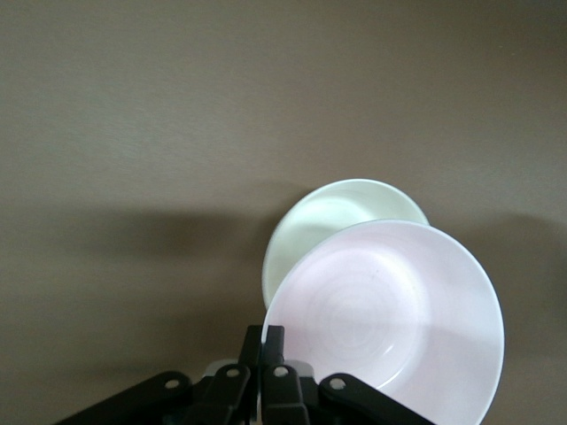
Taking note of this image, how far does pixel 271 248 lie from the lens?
23.6 cm

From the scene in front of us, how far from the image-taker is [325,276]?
18.8 centimetres

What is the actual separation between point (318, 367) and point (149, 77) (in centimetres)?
20.3

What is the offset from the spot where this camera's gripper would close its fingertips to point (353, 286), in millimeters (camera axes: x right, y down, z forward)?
(48, -23, 27)

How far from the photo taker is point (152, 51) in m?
0.21

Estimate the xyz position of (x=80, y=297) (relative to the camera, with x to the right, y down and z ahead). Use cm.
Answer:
(-13.1, 5.1, 21.7)

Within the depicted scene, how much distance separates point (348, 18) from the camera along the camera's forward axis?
0.815ft

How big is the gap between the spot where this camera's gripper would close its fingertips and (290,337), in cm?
2.4

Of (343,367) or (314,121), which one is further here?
(314,121)

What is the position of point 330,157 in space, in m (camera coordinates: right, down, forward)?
(0.033, -0.044, 0.254)

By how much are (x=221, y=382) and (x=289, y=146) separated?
0.17 m

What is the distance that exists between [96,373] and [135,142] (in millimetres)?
153

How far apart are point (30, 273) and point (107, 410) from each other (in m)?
0.15

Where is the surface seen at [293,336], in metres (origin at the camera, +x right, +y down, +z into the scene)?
(0.004, 0.065, 0.185)

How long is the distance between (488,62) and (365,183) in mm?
164

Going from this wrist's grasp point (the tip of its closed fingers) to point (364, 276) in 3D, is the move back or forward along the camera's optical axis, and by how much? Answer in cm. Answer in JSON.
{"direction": "forward", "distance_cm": 2.7}

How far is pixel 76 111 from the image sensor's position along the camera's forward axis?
0.679ft

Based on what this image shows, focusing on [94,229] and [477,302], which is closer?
[477,302]

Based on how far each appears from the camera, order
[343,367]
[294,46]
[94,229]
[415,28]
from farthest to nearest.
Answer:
[415,28] > [294,46] > [94,229] > [343,367]

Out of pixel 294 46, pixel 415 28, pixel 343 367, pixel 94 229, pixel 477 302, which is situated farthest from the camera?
pixel 415 28

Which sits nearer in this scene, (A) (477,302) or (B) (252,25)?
(A) (477,302)

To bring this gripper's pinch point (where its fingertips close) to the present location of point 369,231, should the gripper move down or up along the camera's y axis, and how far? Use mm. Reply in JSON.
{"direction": "up", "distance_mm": 55}

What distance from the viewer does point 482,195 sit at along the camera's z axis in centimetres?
29.5

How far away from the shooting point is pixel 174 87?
221 millimetres

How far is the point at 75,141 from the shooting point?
0.21 meters

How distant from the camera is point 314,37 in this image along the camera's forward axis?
24.3 centimetres

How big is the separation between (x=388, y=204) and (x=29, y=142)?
232mm
